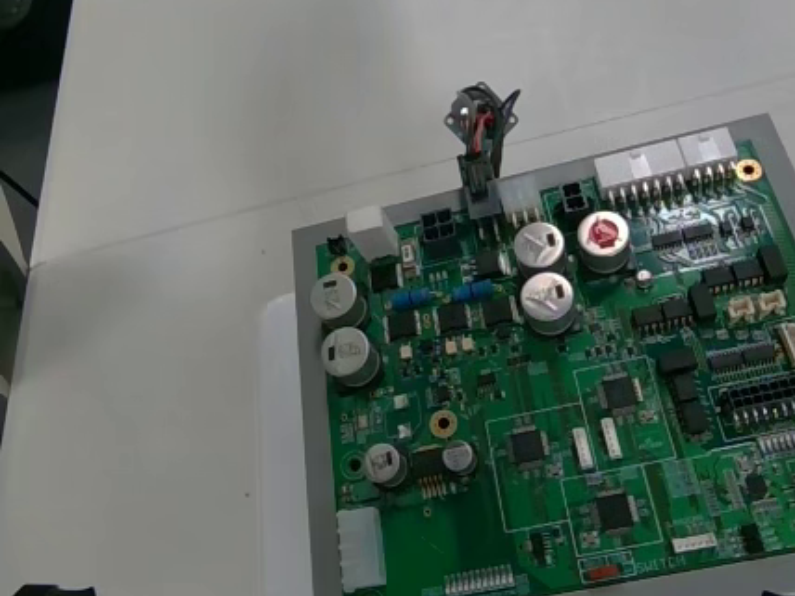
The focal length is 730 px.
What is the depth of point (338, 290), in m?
0.267
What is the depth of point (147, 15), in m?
0.626
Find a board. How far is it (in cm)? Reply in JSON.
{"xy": [732, 452], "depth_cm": 22.8}
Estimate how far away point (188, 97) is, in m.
0.563
